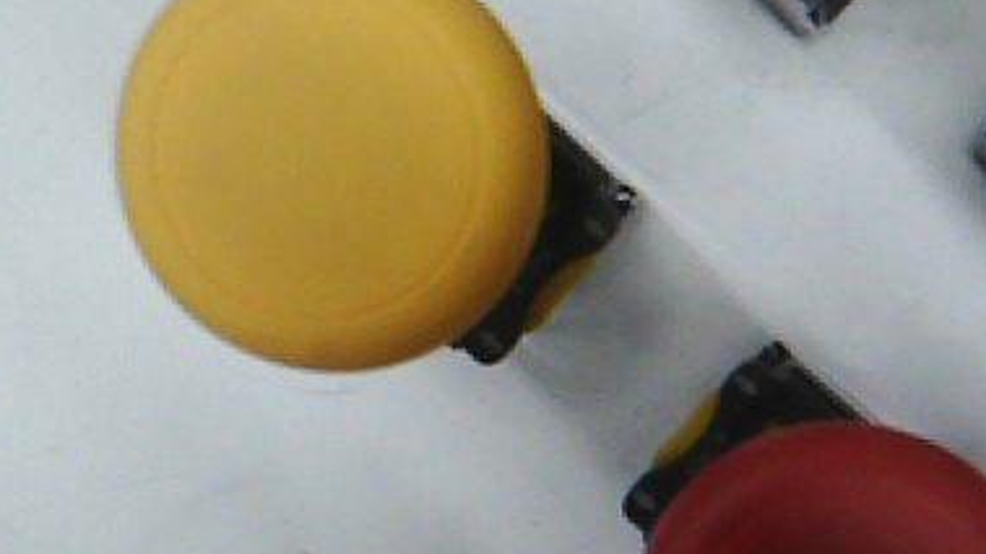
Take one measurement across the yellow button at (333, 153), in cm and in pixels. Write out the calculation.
True size ~ 3.8 cm
Edge pixels: (118, 153), (547, 153)
Size in pixels = 547 - 118 = 429 px
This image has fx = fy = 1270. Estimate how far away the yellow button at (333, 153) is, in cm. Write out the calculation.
Depth = focal length * true size / size in pixels = 1270 * 3.8 / 429 = 11.2 cm
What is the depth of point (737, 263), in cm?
18.4
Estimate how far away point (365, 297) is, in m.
0.111
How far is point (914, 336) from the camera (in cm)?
18.4
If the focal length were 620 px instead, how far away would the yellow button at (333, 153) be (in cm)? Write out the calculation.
Depth = focal length * true size / size in pixels = 620 * 3.8 / 429 = 5.5 cm
